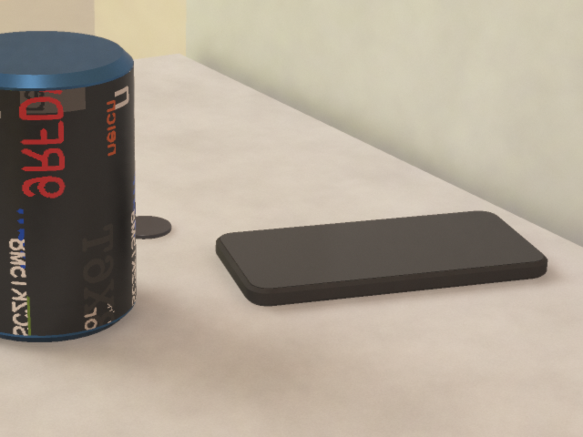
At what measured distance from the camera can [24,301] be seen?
569 mm

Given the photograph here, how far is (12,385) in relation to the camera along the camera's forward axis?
546 millimetres

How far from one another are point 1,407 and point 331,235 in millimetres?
198

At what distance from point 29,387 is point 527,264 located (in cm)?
23.2

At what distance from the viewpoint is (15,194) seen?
553mm

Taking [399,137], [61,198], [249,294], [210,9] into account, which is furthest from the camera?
[210,9]

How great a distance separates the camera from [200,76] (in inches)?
37.12

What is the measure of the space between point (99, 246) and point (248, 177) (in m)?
0.203

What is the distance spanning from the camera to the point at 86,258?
1.868 ft

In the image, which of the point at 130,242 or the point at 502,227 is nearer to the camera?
the point at 130,242

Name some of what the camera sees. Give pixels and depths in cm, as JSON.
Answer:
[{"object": "phone", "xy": [376, 258], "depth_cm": 64.9}]

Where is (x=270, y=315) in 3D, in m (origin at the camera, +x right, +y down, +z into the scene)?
(-0.009, 0.040, 0.610)

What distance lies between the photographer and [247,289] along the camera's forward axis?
619 mm

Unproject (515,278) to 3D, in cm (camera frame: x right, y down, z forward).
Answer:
(9.9, 2.6, 64.8)

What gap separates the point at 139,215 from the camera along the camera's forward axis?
0.711 metres

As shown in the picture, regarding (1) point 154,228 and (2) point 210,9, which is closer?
(1) point 154,228

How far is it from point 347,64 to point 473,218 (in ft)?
0.598

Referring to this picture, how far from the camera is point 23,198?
1.815ft
